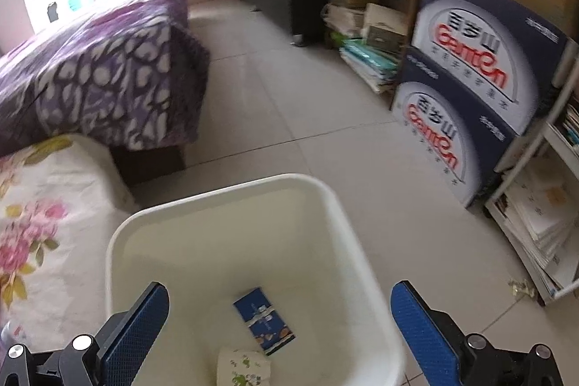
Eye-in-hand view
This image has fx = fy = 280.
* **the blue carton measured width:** 54 mm
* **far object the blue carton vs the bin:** the blue carton
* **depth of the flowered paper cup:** 352 mm
